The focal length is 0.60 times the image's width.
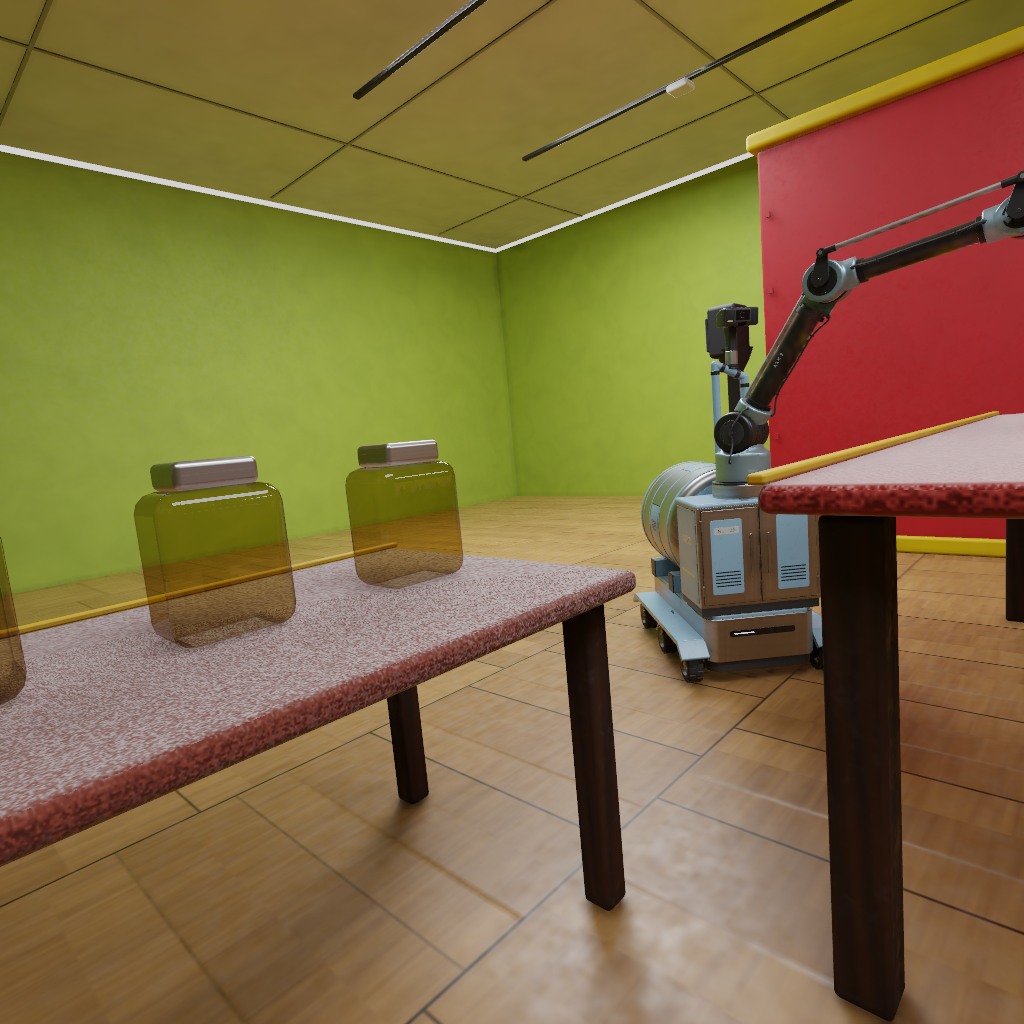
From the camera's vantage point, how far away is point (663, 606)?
2484 millimetres

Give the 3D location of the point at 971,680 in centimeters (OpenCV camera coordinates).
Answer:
(141.3, 51.8, 194.9)

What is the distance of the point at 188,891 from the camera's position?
4.311 ft

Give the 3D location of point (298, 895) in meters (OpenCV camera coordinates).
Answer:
(-0.429, 0.770, 1.272)

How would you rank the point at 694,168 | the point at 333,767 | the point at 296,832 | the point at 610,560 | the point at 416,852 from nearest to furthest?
the point at 416,852 < the point at 296,832 < the point at 333,767 < the point at 610,560 < the point at 694,168

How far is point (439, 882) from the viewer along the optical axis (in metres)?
1.27

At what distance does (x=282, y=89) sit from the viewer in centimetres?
449.7

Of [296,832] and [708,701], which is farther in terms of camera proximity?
[708,701]

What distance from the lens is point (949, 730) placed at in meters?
1.67

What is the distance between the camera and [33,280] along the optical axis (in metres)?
5.05

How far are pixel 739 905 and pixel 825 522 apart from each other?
75.2 cm

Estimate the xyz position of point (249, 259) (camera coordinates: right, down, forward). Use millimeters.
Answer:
(-2609, -2510, 6297)

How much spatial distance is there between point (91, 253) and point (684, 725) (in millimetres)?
6025

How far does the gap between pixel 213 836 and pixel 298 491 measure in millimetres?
5533

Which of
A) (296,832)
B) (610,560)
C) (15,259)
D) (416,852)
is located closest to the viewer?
(416,852)

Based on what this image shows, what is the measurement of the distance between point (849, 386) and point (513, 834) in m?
3.37

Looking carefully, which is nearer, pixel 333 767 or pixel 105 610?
pixel 105 610

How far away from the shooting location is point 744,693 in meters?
2.00

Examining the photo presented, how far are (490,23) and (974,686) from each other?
4430mm

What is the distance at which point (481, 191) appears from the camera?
21.947 feet

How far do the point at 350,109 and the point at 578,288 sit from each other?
12.244 ft

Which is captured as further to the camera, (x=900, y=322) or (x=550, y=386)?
(x=550, y=386)

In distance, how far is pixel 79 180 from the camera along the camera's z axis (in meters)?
5.26
